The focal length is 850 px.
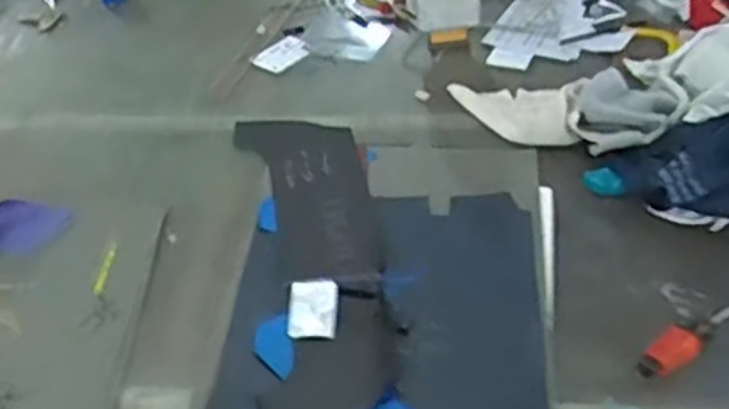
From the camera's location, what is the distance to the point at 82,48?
167.9 centimetres

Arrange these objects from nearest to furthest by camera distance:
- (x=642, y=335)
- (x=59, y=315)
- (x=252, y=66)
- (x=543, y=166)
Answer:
(x=642, y=335) < (x=59, y=315) < (x=543, y=166) < (x=252, y=66)

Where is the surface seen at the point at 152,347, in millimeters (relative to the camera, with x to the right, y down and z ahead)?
(-255, 171, 1005)

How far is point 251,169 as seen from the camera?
1258 millimetres

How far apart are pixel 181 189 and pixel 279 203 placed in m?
0.152

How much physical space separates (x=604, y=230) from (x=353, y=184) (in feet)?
1.147

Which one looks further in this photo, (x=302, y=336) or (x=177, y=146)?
(x=177, y=146)

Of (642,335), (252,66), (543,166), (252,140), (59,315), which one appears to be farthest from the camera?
(252,66)

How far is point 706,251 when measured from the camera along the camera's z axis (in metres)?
1.060

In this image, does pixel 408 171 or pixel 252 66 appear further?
pixel 252 66

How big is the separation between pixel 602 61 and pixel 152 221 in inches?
29.58

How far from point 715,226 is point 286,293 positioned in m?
0.524

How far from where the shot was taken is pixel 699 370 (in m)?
0.909

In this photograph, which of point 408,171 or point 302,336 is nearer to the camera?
point 302,336

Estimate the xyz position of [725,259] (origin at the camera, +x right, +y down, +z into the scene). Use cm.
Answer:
(42.9, 6.6, 105.0)

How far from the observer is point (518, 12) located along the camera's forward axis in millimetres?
1645

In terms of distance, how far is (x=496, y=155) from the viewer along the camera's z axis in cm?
126.6

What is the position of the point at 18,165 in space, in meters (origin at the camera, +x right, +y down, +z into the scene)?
(-0.550, -0.063, 1.317)

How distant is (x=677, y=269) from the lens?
1.057m

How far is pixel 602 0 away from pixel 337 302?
0.856m

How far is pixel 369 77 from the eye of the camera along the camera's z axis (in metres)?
1.409

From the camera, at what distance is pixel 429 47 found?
154.6 centimetres

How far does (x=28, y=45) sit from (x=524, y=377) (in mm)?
1258
